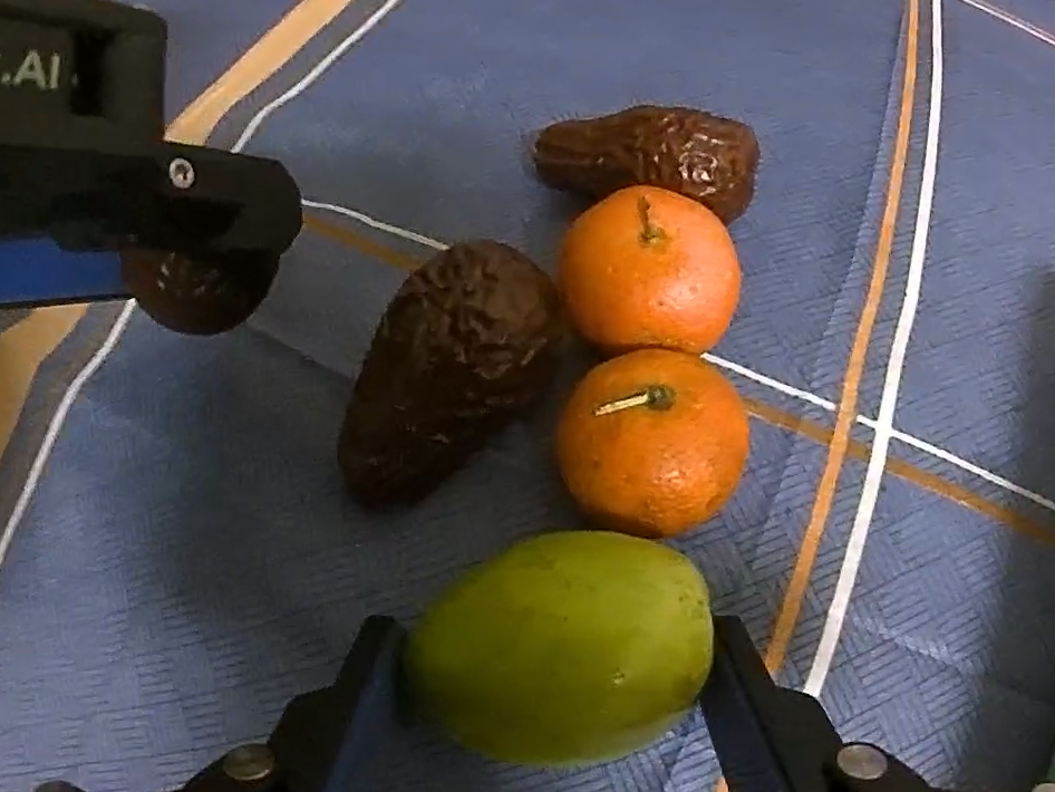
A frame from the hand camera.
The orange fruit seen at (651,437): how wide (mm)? 36
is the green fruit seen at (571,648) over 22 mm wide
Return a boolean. true
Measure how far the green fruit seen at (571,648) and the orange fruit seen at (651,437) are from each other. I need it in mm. 40
